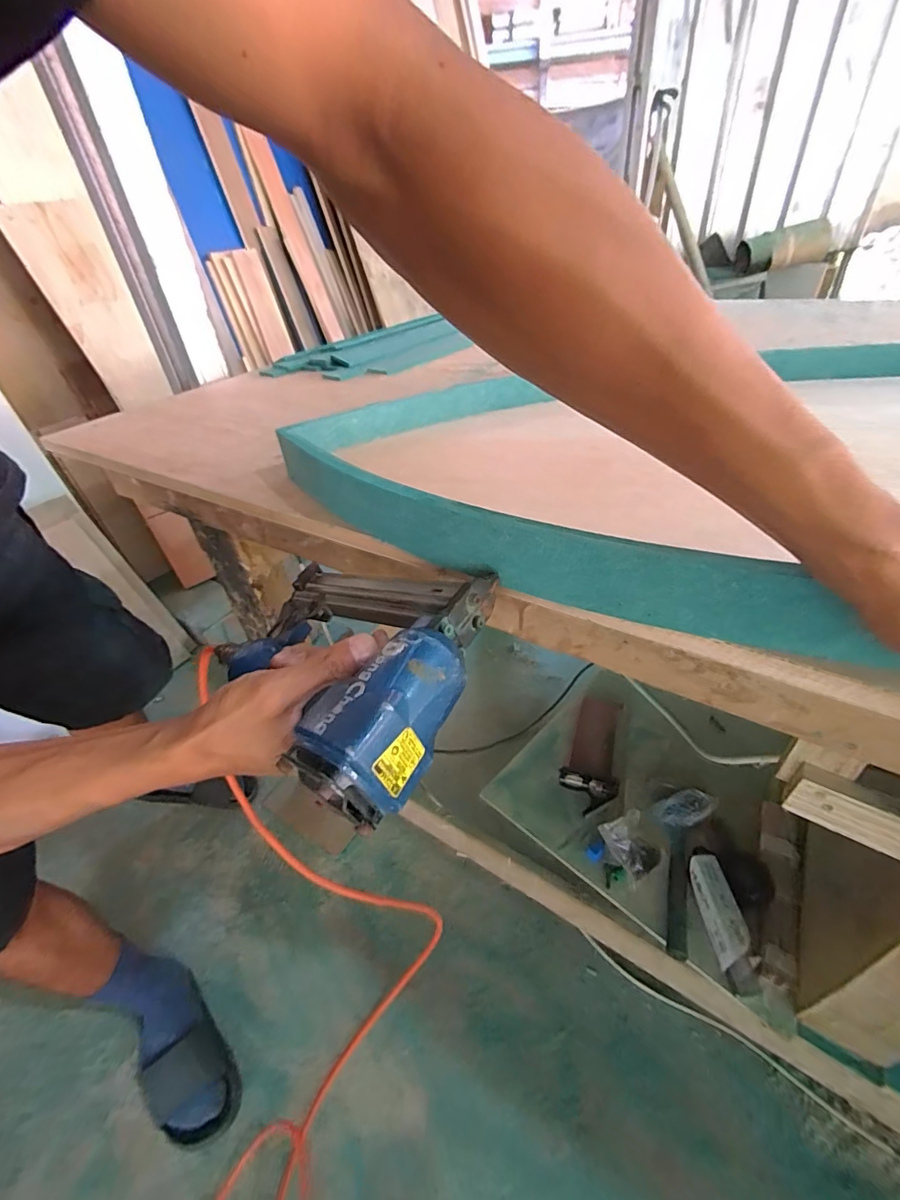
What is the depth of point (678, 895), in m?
0.710
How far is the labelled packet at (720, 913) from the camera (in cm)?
66.1
